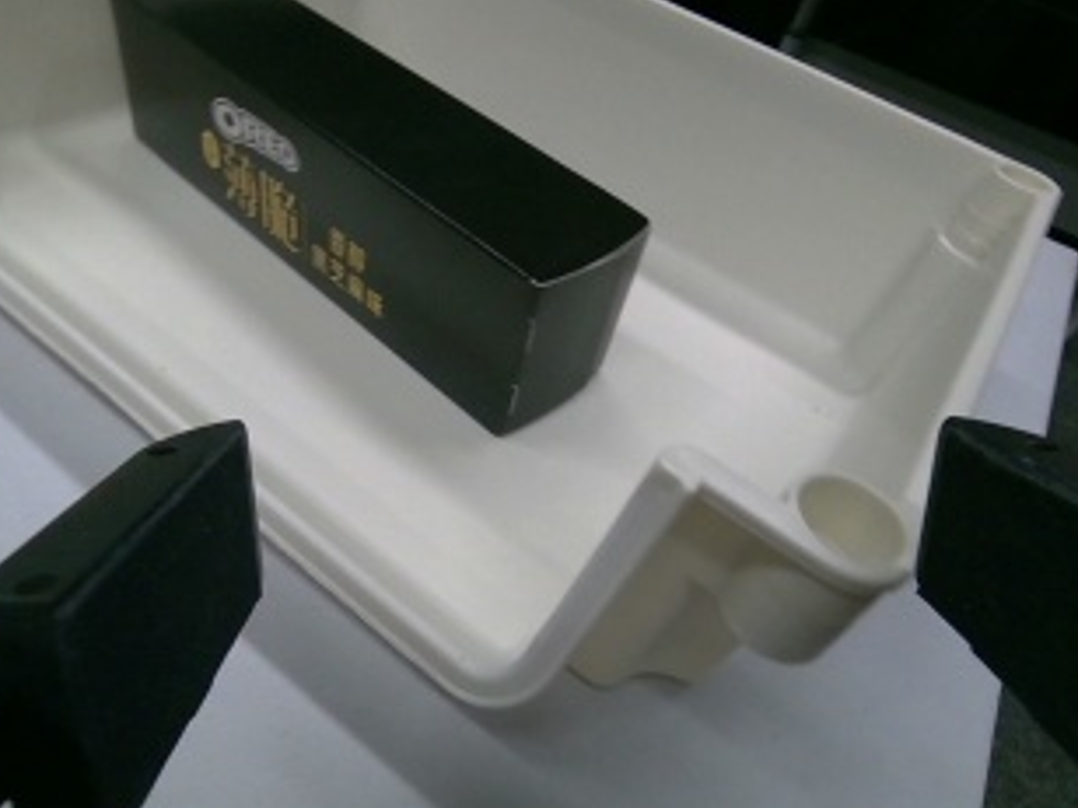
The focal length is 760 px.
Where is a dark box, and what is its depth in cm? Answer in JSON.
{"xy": [474, 250], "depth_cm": 18.1}
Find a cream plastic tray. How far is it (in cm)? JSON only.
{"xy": [554, 515], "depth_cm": 19.8}
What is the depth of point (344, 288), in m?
0.23
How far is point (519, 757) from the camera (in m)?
0.15
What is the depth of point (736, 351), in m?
0.27
